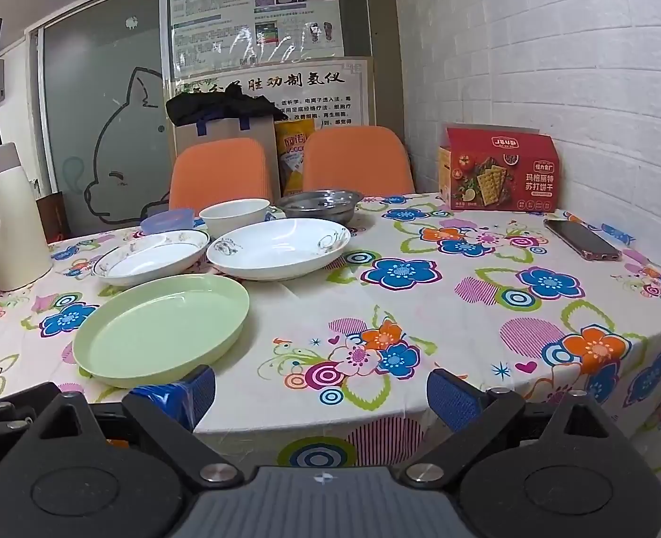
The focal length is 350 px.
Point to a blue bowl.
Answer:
(168, 221)

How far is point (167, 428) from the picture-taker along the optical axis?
0.213 feet

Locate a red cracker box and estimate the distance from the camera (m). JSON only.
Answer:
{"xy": [499, 169], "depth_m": 0.606}

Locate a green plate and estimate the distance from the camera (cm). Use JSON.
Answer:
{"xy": [161, 327], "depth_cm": 32.8}

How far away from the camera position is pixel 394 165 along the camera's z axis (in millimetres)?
1189

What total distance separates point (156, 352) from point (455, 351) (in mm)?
262

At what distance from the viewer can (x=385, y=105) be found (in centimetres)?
156.3

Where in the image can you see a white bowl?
(235, 215)

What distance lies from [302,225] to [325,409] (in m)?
0.337

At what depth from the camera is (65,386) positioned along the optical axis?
23.9 centimetres

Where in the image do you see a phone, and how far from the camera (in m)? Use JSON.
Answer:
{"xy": [582, 239], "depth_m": 0.452}

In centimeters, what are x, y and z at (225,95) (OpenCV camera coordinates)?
(-45.4, -76.2, 136.3)

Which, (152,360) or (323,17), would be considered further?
(323,17)

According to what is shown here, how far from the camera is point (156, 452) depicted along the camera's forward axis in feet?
0.198

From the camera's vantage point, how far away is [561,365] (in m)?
0.233

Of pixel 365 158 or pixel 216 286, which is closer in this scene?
pixel 216 286

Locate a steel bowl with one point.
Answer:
[319, 204]

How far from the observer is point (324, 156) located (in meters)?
1.171

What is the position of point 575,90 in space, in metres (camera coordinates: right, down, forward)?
(0.476, -0.354, 0.498)

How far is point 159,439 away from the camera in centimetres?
6.0

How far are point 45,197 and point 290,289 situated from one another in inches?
71.80

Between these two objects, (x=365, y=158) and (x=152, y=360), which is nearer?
(x=152, y=360)

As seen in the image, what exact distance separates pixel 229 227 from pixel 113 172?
4.936ft
